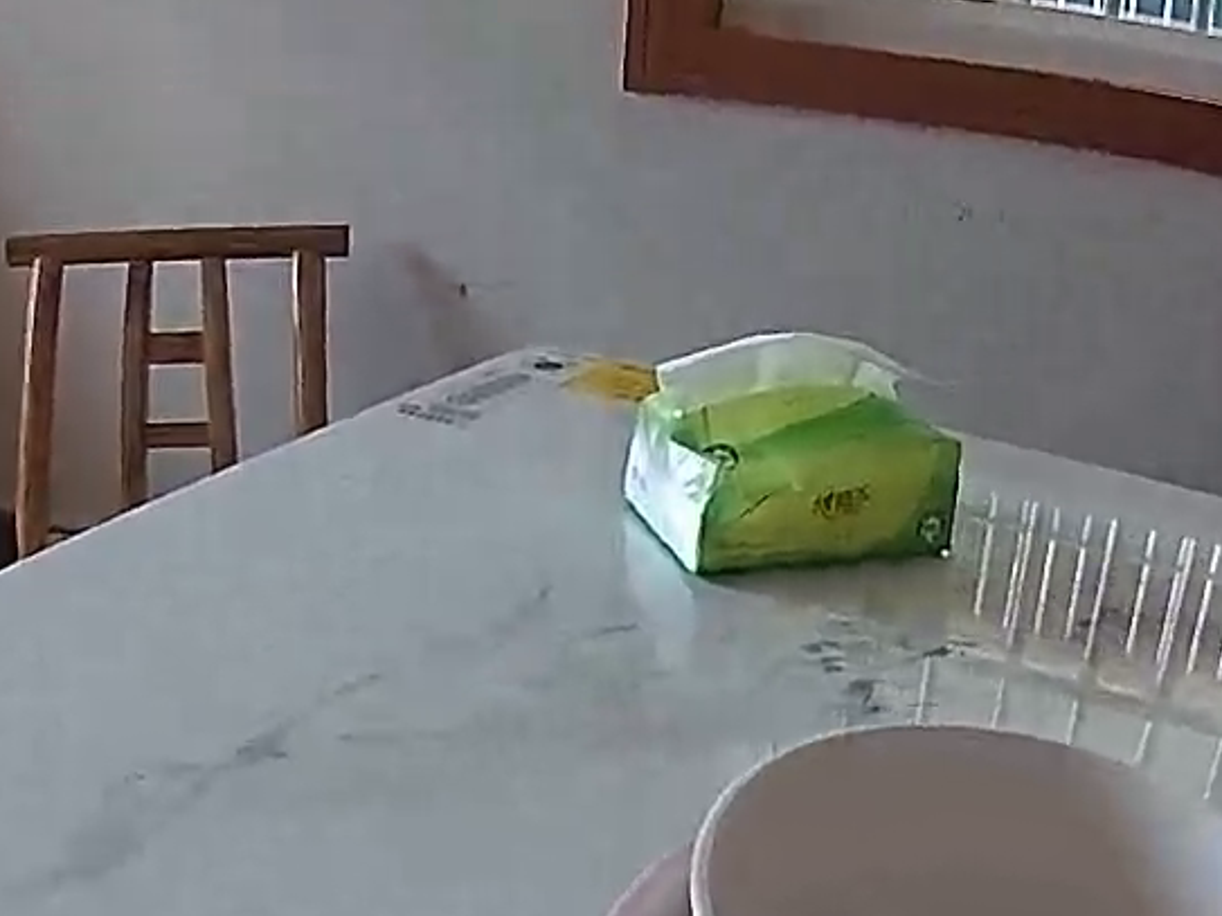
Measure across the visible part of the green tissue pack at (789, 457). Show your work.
Real size ≈ 10.5 cm
Endpoints: (776, 334), (801, 567)
Size in the image = √((801 − 776)² + (567 − 334)²) = 234 px
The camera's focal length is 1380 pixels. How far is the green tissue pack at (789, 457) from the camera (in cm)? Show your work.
Distance = focal length × real size / size in the image = 1380 × 10.5 / 234 = 61.9 cm
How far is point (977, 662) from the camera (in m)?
0.553
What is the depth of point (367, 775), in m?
0.451
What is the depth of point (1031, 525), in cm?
69.4
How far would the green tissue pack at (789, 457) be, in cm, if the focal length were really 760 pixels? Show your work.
Distance = focal length × real size / size in the image = 760 × 10.5 / 234 = 34.1 cm
